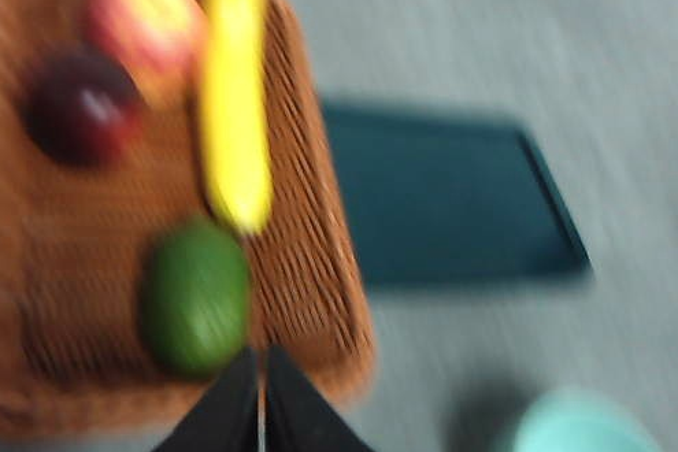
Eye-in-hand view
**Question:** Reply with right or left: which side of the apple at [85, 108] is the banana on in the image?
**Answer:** right

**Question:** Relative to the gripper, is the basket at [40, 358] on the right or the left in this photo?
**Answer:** left

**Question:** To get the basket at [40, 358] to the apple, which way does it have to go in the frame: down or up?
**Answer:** up

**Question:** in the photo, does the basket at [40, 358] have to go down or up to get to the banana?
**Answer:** up

